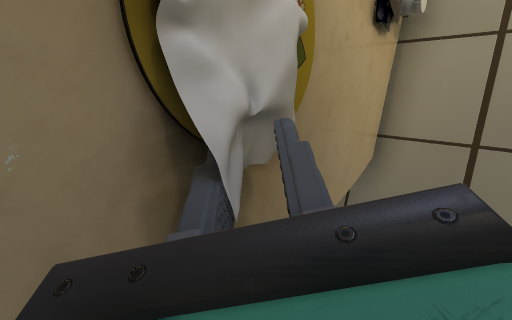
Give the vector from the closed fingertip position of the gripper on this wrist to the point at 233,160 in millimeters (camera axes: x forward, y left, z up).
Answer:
(-27, 10, -11)

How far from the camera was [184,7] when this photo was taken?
0.114m

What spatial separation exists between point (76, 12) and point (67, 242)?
0.304 ft

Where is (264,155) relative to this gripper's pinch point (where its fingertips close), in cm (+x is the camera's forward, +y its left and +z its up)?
(4.2, -0.7, -0.8)

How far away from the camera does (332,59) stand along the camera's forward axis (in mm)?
258

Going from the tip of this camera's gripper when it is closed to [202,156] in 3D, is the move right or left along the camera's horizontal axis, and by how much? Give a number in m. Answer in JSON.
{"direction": "left", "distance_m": 0.032}

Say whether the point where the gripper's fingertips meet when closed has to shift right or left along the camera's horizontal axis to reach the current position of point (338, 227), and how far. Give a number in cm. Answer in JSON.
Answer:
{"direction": "right", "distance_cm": 1.9}

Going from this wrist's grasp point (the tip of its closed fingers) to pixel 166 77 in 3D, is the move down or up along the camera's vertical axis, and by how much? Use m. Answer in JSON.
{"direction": "up", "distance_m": 0.029}

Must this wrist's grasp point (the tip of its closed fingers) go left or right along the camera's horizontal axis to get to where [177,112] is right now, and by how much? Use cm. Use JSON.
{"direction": "left", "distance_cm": 4.0}

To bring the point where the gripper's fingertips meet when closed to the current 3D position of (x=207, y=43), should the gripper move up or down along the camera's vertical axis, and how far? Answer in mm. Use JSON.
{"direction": "up", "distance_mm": 47}

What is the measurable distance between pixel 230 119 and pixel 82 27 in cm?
6.7

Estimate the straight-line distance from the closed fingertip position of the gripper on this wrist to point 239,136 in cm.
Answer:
1.0

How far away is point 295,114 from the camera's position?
22.6cm

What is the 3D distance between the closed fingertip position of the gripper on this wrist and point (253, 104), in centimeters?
2.2

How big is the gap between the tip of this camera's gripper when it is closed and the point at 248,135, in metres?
0.017

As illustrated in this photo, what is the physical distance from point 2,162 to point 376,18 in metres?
0.367

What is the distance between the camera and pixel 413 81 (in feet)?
1.300

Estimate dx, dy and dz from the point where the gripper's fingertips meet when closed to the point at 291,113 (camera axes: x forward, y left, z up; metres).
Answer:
(0.040, -0.027, 0.023)

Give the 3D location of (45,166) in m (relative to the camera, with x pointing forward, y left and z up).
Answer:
(0.101, 0.081, -0.002)

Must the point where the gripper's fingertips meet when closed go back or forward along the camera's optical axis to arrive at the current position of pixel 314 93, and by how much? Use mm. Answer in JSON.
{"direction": "forward", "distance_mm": 91}
